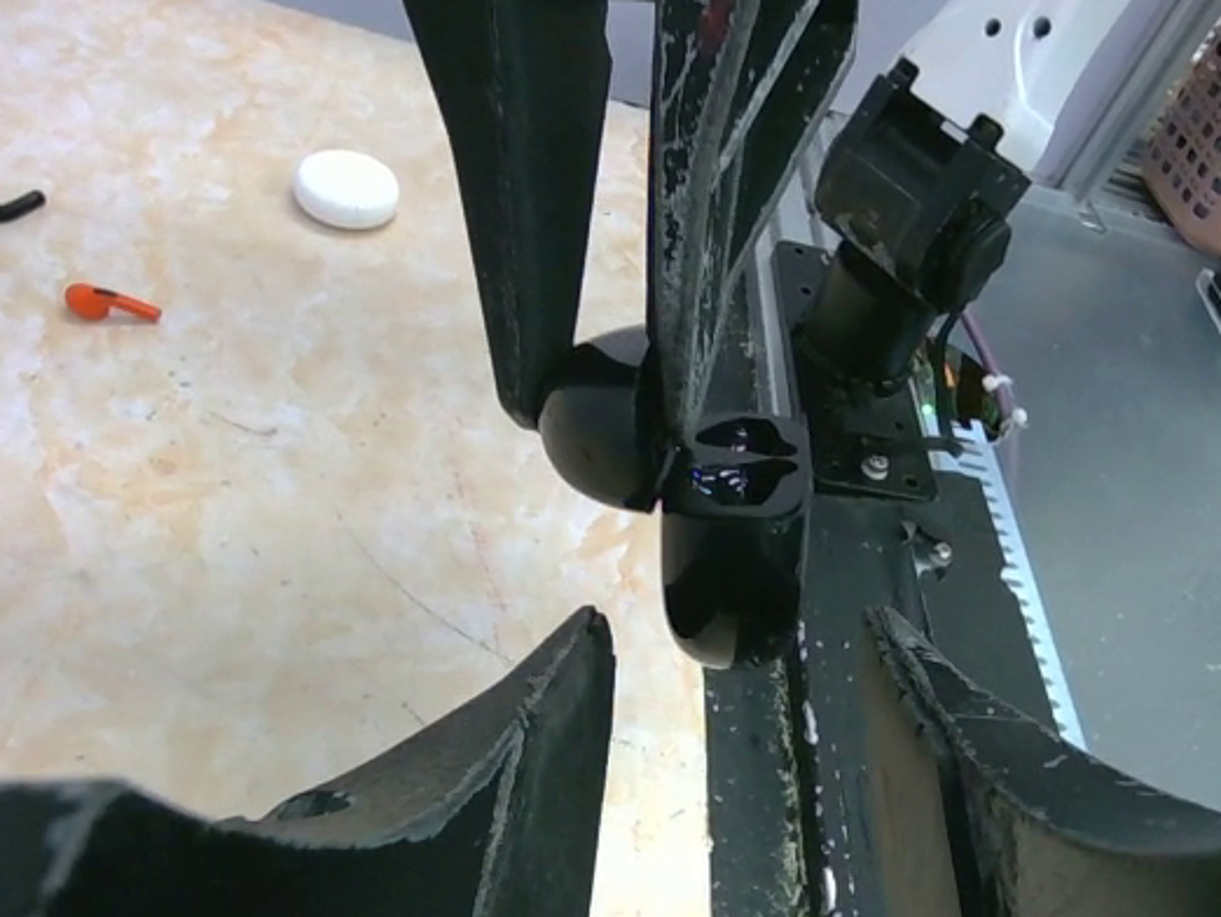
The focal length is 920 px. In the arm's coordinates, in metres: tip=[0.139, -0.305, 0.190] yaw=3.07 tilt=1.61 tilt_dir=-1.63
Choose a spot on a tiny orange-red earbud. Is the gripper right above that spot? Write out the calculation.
Tiny orange-red earbud: pixel (90, 300)
Going straight down, the gripper lands at: (738, 631)
Gap right in the image ≈ -0.234 m
Gap up in the image ≈ 0.219 m
Image right, in the arm's axes = (cos(yaw), sin(yaw)) = (cos(3.07), sin(3.07)) = (-0.997, 0.072)
Image up, in the arm's axes = (-sin(yaw), cos(yaw)) = (-0.072, -0.997)
Move = gap right × image right + gap up × image up = -0.234 × (-0.997, 0.072) + 0.219 × (-0.072, -0.997) = (0.218, -0.235) m
Target = tip + move = (0.139, -0.305) + (0.218, -0.235) = (0.357, -0.540) m
Length of the move = √(0.218² + (-0.235)²) = 0.321 m
Lined up (within 0.02 m)? 0.321 ≥ 0.02, so no
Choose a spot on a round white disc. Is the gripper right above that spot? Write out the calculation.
Round white disc: pixel (342, 185)
Going straight down, the gripper lands at: (738, 631)
Gap right in the image ≈ -0.168 m
Gap up in the image ≈ 0.330 m
Image right, in the arm's axes = (cos(yaw), sin(yaw)) = (cos(3.07), sin(3.07)) = (-0.997, 0.072)
Image up, in the arm's axes = (-sin(yaw), cos(yaw)) = (-0.072, -0.997)
Move = gap right × image right + gap up × image up = -0.168 × (-0.997, 0.072) + 0.330 × (-0.072, -0.997) = (0.144, -0.341) m
Target = tip + move = (0.139, -0.305) + (0.144, -0.341) = (0.283, -0.646) m
Length of the move = √(0.144² + (-0.341)²) = 0.370 m
Lined up (within 0.02 m)? 0.370 ≥ 0.02, so no
